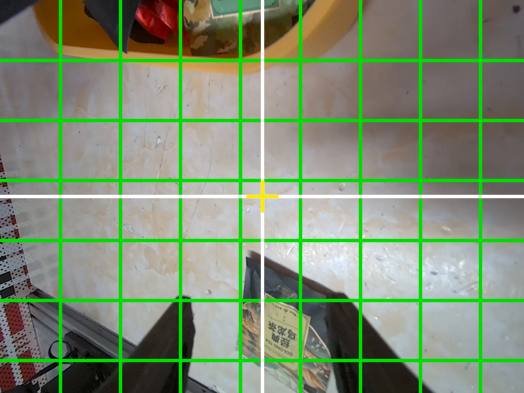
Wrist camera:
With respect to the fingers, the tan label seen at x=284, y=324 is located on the right.
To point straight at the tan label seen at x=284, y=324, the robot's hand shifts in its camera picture down.
